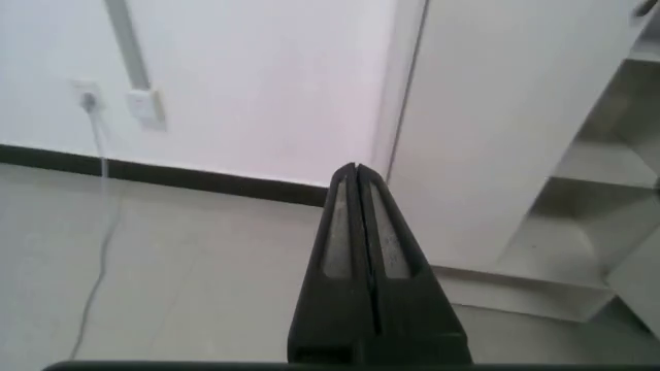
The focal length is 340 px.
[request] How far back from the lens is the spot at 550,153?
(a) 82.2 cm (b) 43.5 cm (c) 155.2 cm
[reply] b
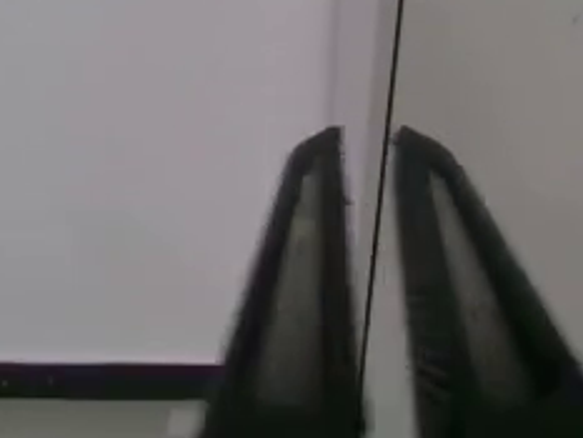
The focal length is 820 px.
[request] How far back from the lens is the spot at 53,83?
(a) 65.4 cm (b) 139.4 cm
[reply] a
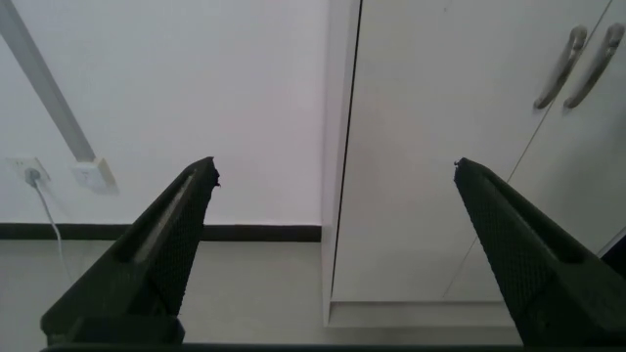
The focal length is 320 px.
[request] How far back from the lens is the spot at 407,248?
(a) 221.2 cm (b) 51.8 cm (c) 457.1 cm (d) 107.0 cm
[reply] b
